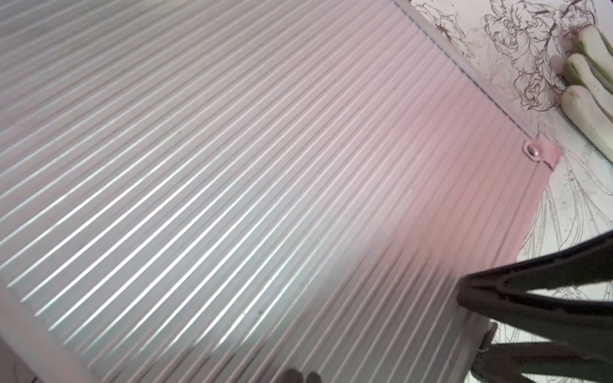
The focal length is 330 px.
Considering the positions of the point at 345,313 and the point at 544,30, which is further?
the point at 544,30

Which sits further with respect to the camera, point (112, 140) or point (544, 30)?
point (544, 30)

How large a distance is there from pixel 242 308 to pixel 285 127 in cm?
6.1

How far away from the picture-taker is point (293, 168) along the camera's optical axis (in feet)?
0.387

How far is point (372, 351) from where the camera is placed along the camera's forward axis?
0.103m

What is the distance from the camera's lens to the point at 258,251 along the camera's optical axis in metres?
0.103

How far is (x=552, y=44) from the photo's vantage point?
1.091 feet

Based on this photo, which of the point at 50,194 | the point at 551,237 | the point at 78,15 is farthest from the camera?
the point at 551,237

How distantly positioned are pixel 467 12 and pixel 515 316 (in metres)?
0.275

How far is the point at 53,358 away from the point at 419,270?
0.357 feet

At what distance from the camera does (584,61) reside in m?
0.320

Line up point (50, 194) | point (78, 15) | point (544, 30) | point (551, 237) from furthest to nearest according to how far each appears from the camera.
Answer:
point (544, 30) → point (551, 237) → point (78, 15) → point (50, 194)

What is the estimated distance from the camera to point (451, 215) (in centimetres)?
13.3

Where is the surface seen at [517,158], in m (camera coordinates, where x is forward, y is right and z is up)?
(0.159, 0.099, 0.014)

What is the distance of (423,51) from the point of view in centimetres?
16.1

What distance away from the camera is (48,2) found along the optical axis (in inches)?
4.35

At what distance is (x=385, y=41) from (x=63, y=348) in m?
0.156

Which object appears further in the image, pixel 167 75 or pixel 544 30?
pixel 544 30

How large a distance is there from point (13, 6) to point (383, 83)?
0.132 m

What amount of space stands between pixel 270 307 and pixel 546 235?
0.226 m

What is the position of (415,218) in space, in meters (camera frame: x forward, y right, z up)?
(0.127, 0.041, -0.010)

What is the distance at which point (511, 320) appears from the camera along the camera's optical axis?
0.109 m

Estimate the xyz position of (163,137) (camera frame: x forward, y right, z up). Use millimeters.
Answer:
(106, -45, 16)
